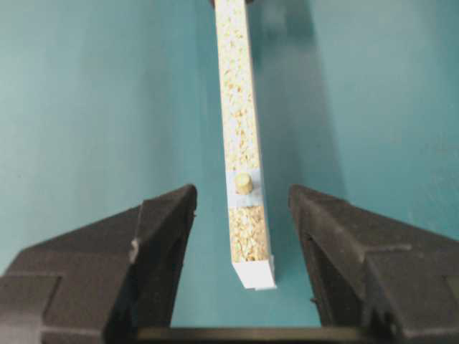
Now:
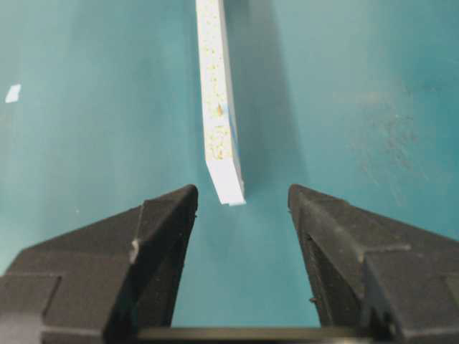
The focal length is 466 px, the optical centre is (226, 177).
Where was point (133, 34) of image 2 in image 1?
[131, 34]
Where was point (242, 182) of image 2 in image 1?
[273, 258]
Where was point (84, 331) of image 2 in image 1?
on the gripper
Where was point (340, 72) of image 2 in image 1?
[399, 104]
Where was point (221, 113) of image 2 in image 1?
[252, 188]
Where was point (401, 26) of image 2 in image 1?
out of view
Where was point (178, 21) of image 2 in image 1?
[189, 19]
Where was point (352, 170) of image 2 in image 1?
hidden
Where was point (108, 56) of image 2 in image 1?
[101, 64]
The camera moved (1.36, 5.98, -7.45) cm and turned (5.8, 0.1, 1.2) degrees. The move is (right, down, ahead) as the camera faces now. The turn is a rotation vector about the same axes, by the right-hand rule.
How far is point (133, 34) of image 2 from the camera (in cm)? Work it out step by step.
In image 1: (131, 34)
Lens distortion: small
Without the rotation = (131, 34) rotated by (-5.8, -0.1, -1.2) degrees = (130, 86)
Shift in y = 86 − 34 = 52 px
Pixels from centre = 86 − 177 = -91 px
Depth = (focal length × move down − pixels from centre × move ahead) ÷ shift = (466 × 5.98 − (-91) × (-7.45)) ÷ 52 = (2786.68 − 677.95) ÷ 52 = 2108.73 ÷ 52 = 40.6 cm
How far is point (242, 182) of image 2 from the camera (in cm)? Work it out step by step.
In image 1: (273, 258)
Lens distortion: small
Without the rotation = (273, 258) rotated by (-5.8, -0.1, -1.2) degrees = (275, 307)
Shift in y = 307 − 182 = 125 px
Pixels from centre = 307 − 177 = 130 px
Depth = (focal length × move down − pixels from centre × move ahead) ÷ shift = (466 × 5.98 − 130 × (-7.45)) ÷ 125 = (2786.68 − (-968.5)) ÷ 125 = 3755.18 ÷ 125 = 30.0 cm
